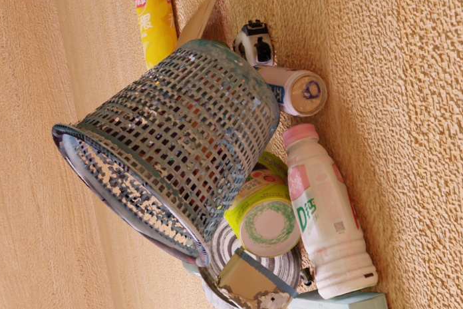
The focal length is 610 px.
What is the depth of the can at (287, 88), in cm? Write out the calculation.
Edges: (259, 74), (324, 83)
Physical size ≈ 8.0 cm
Apparent size = √((324 − 259)² + (83 − 74)²) = 66 px
Distance from the camera = focal length × physical size ÷ apparent size = 610 × 8.0 ÷ 66 = 73.9 cm
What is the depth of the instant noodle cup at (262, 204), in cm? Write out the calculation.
Edges: (263, 151), (263, 257)
Physical size ≈ 13.4 cm
Apparent size = 257 − 151 = 106 px
Distance from the camera = focal length × physical size ÷ apparent size = 610 × 13.4 ÷ 106 = 77.1 cm
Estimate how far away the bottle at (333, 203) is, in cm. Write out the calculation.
Edges: (297, 124), (350, 292)
Physical size ≈ 20.0 cm
Apparent size = √((350 − 297)² + (292 − 124)²) = 176 px
Distance from the camera = focal length × physical size ÷ apparent size = 610 × 20.0 ÷ 176 = 69.3 cm
